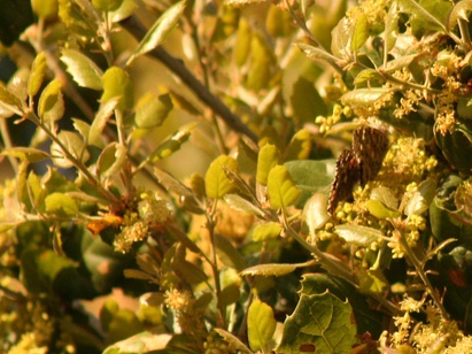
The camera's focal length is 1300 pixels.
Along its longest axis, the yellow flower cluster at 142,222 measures 26 millimeters.
